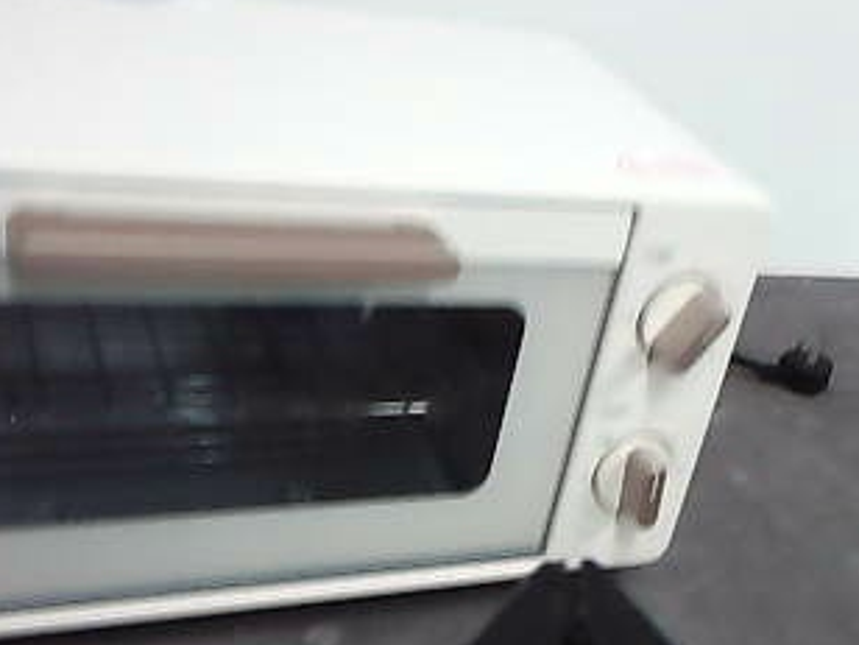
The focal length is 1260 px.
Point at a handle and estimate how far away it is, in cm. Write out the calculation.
Location: (48, 241)
Opposite edges: (6, 242), (452, 252)
Size in the image = sqrt((452 - 6)**2 + (252 - 242)**2) = 446 px
True size ~ 13.3 cm
Depth = focal length * true size / size in the image = 1260 * 13.3 / 446 = 37.6 cm
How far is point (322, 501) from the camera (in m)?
0.49
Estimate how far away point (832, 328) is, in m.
0.94
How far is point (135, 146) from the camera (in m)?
0.40
